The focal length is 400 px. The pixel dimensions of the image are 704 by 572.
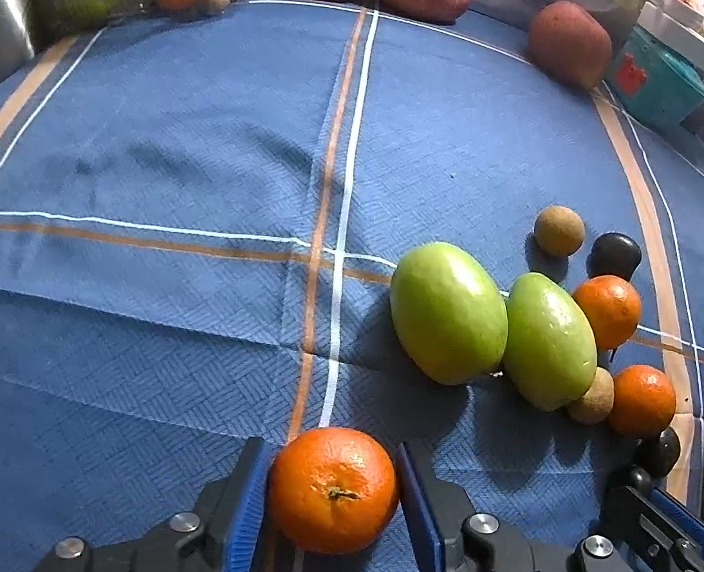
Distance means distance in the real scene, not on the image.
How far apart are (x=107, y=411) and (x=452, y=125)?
218 millimetres

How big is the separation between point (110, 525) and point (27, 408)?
0.187 feet

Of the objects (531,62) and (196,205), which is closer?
(196,205)

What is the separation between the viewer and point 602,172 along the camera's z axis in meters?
0.22

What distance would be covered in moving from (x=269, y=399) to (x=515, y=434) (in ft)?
0.32

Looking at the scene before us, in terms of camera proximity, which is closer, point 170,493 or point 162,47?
point 170,493

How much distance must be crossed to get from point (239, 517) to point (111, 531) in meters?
0.07

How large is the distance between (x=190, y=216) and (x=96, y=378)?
76 millimetres

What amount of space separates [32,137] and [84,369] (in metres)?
0.15

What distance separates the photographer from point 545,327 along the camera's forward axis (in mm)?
130

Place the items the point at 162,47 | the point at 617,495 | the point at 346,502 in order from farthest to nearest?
the point at 162,47
the point at 617,495
the point at 346,502

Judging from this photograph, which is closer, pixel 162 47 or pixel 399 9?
pixel 162 47

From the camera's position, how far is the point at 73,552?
51mm

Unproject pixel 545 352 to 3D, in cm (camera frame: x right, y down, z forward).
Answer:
(6.9, 2.2, 12.7)

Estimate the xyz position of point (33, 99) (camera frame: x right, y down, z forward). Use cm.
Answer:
(-20.4, -13.5, 17.6)

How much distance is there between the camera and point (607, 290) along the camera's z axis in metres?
0.15

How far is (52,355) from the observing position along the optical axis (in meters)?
0.12

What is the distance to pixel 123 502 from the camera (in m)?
0.10

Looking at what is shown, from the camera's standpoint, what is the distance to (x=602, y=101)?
10.86 inches

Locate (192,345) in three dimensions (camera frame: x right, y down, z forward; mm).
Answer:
(-57, 20, 132)

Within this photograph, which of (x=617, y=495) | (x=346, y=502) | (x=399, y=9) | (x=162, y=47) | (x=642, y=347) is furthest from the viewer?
(x=399, y=9)

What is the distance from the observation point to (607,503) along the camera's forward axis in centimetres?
13.2

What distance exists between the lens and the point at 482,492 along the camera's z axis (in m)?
0.13
